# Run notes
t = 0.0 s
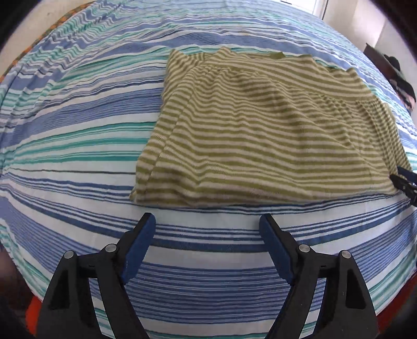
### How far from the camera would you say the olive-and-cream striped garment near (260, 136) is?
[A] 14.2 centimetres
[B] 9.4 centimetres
A

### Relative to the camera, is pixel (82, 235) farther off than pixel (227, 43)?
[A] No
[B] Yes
A

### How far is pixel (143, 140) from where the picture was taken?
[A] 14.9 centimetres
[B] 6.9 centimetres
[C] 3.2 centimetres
A

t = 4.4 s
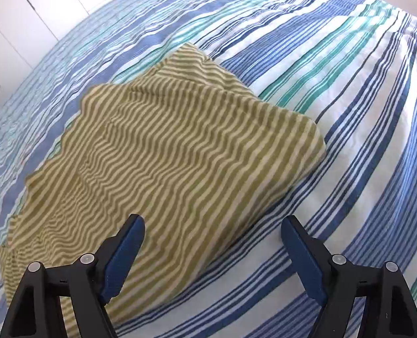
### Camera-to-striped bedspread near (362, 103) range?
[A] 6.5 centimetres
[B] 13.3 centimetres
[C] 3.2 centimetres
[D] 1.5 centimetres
B

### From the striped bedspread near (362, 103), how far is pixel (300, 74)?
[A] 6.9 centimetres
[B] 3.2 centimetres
A

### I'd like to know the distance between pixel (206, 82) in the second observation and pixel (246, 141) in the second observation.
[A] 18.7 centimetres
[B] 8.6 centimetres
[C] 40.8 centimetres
B

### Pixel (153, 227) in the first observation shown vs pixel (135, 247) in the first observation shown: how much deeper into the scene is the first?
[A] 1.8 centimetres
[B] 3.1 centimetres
B

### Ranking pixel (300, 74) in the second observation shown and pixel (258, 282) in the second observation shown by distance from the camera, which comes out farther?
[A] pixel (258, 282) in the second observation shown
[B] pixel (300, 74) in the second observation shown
B

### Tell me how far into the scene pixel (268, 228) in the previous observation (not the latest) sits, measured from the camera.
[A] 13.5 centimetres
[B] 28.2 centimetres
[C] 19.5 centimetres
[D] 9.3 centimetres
D

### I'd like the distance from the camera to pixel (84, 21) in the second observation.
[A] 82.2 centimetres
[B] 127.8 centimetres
A

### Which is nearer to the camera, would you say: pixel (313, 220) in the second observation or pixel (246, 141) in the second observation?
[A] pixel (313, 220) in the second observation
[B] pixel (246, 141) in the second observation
A

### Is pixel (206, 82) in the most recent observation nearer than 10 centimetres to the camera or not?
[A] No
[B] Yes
A

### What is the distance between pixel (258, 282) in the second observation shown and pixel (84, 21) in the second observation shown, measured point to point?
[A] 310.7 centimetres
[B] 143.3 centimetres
B

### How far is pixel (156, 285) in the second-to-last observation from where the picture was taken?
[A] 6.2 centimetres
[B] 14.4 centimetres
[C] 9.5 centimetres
C

